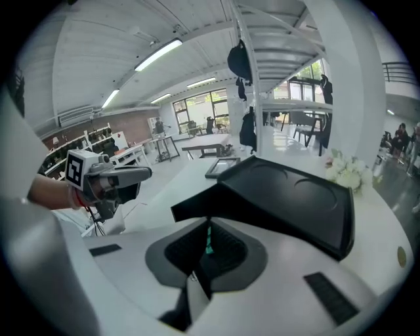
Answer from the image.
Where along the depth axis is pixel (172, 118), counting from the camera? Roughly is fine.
16 feet

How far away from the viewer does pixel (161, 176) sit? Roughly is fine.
7 feet

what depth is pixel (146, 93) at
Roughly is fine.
10 feet

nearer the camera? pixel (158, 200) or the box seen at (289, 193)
The box seen at (289, 193)

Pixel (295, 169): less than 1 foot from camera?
Yes

